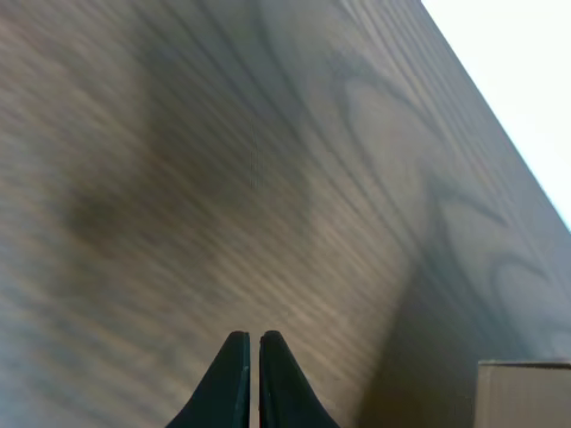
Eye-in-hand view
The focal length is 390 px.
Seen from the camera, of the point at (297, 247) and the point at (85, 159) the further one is the point at (297, 247).
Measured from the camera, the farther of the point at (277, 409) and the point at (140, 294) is the point at (140, 294).
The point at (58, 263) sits 14.1 centimeters from the camera.
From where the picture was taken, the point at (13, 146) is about 13.3 centimeters away.
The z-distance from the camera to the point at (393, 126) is 25.3 centimeters.
